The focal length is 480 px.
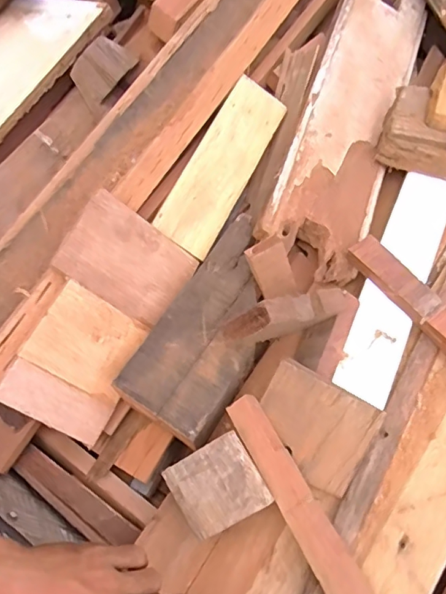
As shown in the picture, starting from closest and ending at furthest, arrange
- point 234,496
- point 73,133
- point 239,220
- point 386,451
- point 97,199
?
point 234,496 < point 386,451 < point 97,199 < point 239,220 < point 73,133

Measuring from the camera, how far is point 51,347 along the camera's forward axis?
496 mm

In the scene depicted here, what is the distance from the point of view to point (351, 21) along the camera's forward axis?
0.707 metres

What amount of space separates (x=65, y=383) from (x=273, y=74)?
52.1cm

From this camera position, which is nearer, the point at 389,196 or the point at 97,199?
the point at 97,199

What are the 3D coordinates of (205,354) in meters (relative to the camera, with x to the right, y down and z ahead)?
(-0.019, 0.061, 0.501)

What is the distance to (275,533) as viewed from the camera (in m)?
0.458

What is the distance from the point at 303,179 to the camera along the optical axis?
1.928 feet

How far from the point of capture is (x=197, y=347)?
1.662 feet

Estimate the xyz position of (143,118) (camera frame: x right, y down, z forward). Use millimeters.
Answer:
(-105, -233, 637)

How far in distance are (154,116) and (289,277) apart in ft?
0.950

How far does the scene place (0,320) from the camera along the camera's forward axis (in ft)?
1.769

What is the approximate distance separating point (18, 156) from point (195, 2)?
0.337m

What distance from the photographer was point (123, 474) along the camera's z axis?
529 mm

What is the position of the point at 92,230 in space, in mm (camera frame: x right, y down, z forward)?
(-141, -71, 516)

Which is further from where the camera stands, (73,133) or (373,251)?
(73,133)

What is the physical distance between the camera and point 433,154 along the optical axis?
0.597m

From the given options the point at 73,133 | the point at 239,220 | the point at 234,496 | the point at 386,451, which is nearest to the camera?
the point at 234,496

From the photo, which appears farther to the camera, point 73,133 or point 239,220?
point 73,133

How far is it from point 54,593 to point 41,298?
0.321 meters

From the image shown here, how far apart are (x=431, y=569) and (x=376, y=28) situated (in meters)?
0.697

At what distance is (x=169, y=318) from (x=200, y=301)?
40mm

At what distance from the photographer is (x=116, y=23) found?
854 mm
